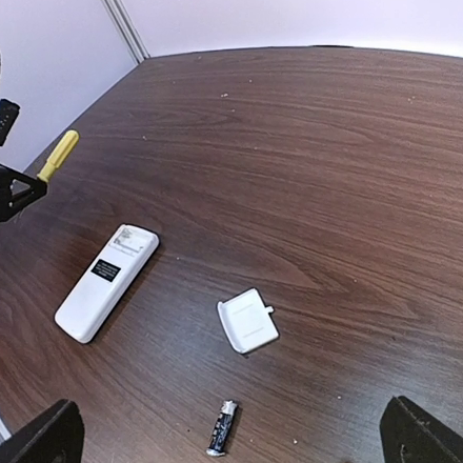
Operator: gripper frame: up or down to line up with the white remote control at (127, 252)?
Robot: Move down.
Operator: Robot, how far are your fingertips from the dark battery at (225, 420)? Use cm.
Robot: 15.5 centimetres away.
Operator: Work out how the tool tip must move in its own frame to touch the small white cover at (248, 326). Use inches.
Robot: It's 0.6 inches to the right, 3.5 inches down and 6.3 inches forward in the gripper's frame.
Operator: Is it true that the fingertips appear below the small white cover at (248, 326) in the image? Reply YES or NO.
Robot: YES.
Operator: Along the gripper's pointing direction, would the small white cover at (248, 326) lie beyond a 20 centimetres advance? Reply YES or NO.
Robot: NO
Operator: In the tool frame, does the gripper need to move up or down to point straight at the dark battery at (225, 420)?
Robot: To aim directly at the dark battery at (225, 420), the end effector must shift, in its own frame, down.
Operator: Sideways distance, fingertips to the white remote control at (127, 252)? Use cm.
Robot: Roughly 10.3 centimetres to the left.
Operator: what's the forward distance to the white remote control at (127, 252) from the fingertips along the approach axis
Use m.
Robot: 0.252 metres in the pointing direction.
